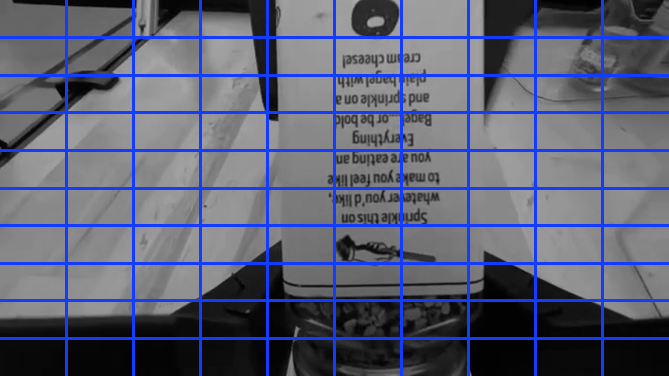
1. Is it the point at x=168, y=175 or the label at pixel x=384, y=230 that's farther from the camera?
point at x=168, y=175
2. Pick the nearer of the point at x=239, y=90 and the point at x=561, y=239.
point at x=561, y=239
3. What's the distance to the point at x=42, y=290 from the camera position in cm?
20.7
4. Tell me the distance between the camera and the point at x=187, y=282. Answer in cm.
21.1
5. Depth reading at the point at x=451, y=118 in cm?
6.6
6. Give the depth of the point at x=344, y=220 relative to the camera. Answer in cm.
6.7
